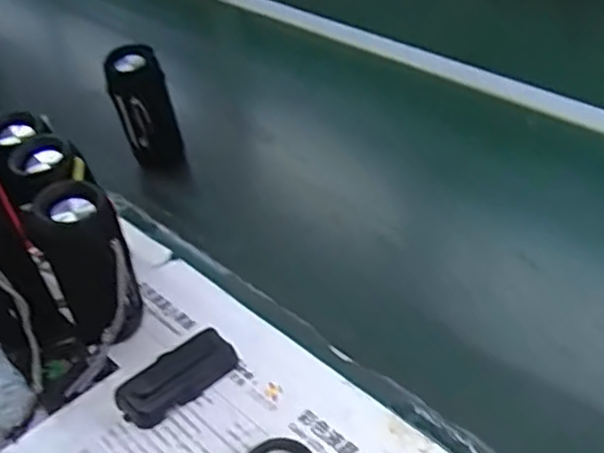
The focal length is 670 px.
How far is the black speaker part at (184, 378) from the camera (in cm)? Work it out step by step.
Edge pixels: (122, 414), (230, 343)
True span ≈ 11.4 cm
Apparent span = √((230 − 122)² + (414 − 343)²) = 129 px
Distance from the camera = focal length × true span / apparent span = 670 × 11.4 / 129 = 59.2 cm
